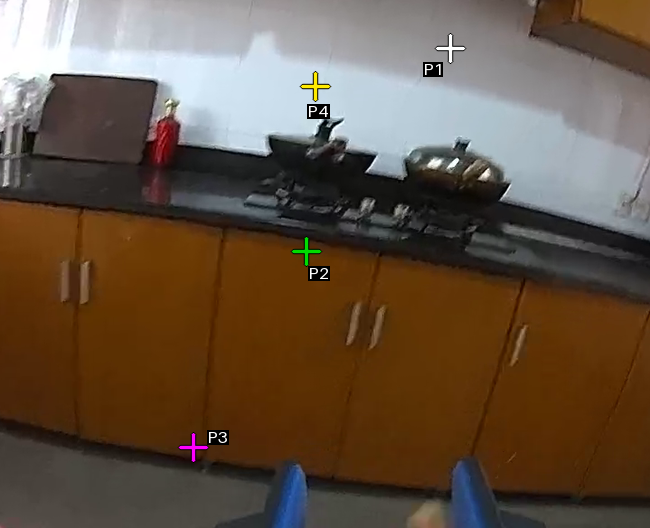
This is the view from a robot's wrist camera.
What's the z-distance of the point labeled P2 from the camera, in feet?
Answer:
Approx. 4.4 feet.
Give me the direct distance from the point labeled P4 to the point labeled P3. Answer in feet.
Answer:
Approx. 3.9 feet.
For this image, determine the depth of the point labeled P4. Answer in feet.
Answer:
Approx. 5.9 feet.
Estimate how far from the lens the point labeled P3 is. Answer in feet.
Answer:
Approx. 4.9 feet.
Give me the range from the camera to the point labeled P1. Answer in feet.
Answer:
Approx. 5.8 feet.
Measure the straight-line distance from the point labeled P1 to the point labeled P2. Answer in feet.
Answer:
Approx. 3.1 feet.
